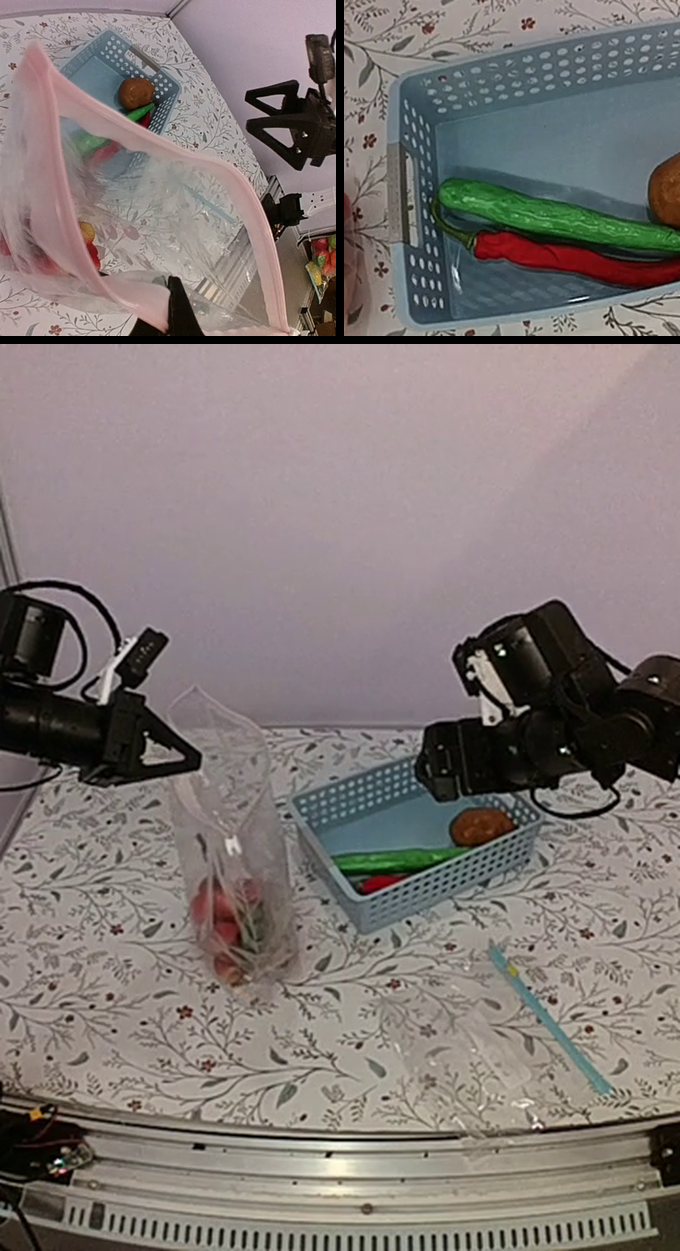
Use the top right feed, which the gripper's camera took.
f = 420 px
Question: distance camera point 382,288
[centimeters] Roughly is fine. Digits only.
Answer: 37

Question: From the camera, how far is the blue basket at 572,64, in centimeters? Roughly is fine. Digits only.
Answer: 36

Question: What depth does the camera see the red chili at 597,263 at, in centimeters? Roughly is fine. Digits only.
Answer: 32

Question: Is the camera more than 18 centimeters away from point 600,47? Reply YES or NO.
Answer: YES.

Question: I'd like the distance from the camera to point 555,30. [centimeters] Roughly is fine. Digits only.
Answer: 44

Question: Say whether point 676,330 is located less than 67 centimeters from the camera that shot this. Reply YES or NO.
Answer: YES.

